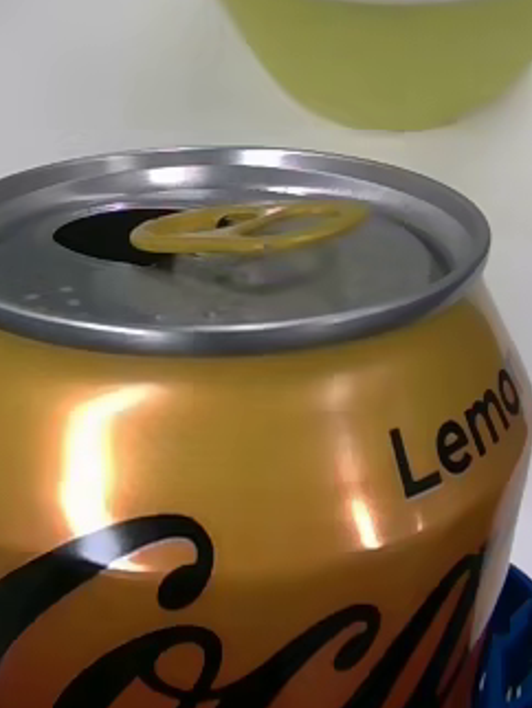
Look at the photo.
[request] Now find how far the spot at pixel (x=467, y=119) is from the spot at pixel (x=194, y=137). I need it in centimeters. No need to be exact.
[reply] 14 centimeters
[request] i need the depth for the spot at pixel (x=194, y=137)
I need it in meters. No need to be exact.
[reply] 0.45 meters
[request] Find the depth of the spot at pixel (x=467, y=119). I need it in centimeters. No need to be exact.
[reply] 43 centimeters
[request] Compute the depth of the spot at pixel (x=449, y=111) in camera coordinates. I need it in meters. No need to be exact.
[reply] 0.39 meters
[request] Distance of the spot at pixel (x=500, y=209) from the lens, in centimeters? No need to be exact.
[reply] 43 centimeters
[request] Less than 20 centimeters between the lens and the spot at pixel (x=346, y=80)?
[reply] Nope
